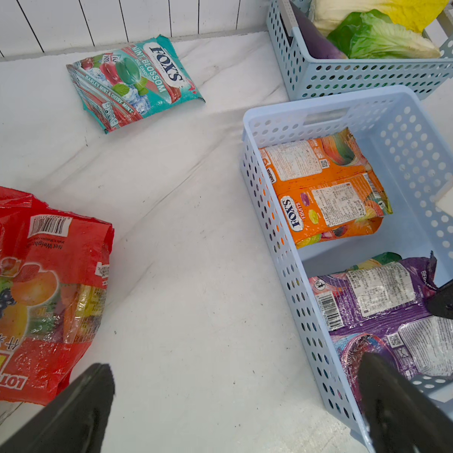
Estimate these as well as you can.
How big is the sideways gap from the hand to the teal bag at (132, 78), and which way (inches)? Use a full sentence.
For the fingers to line up with the teal bag at (132, 78), the hand should shift 4.9in left.
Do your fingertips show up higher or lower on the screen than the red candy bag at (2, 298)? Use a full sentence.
The fingertips are lower in the image.
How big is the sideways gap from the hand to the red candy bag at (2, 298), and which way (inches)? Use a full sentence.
For the fingers to line up with the red candy bag at (2, 298), the hand should shift 7.2in left.
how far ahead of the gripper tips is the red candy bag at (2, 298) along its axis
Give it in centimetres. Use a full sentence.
Ignoring sideways offset, the red candy bag at (2, 298) is ahead of the fingertips along the gripper's axis by 10.4cm.
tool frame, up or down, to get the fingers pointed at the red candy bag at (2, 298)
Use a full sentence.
For pointing at the red candy bag at (2, 298), the required vertical shift in the gripper's frame is down.
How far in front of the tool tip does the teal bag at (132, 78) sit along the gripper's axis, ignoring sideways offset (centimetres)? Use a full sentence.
Along the gripper's pointing direction, the teal bag at (132, 78) lies ahead of the fingertips by 34.6cm.
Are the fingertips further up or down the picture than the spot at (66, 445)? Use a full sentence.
In the picture, the fingertips appear further up.
